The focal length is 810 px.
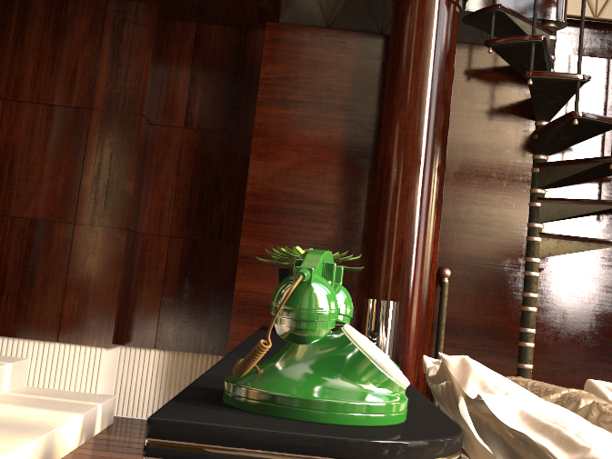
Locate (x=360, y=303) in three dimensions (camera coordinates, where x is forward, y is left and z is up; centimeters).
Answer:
(385, -26, -35)

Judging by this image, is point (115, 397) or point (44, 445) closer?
point (44, 445)

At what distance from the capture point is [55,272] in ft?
13.7

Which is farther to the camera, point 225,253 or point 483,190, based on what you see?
point 225,253

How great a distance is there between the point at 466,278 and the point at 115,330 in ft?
5.89

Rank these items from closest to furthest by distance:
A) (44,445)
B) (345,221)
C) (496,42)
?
(44,445)
(496,42)
(345,221)

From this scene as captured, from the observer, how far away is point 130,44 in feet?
14.0

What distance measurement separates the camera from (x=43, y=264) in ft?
13.7

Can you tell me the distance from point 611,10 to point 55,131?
3.16m

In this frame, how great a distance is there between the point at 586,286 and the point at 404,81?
1.33 meters

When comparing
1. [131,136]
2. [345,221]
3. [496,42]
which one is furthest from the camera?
[131,136]

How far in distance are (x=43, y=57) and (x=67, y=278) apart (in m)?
1.18

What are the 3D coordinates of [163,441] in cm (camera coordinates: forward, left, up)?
(55, 10, -14)

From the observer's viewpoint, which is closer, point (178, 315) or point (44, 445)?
point (44, 445)

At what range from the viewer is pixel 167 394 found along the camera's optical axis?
4.38 m

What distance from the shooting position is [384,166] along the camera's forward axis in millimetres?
3581

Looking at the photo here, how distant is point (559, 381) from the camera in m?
3.82

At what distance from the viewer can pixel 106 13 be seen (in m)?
4.28

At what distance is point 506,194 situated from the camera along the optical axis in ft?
12.8

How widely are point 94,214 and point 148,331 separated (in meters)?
0.70

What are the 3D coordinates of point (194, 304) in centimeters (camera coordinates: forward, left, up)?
(440, 61, -41)

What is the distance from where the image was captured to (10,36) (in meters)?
4.27

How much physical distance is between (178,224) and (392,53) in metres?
1.55
